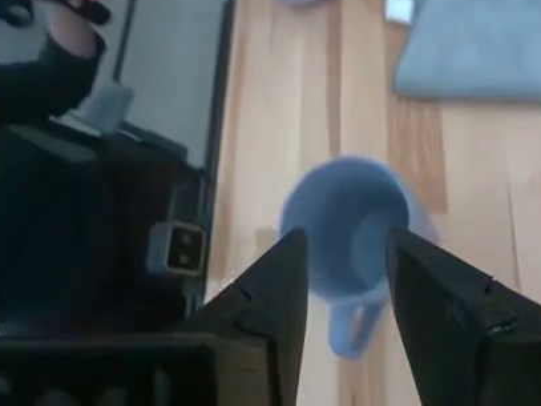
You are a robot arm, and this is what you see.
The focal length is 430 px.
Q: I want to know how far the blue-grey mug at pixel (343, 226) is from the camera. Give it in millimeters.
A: 332
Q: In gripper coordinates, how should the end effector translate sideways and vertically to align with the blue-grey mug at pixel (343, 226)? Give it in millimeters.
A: right by 18 / down by 102
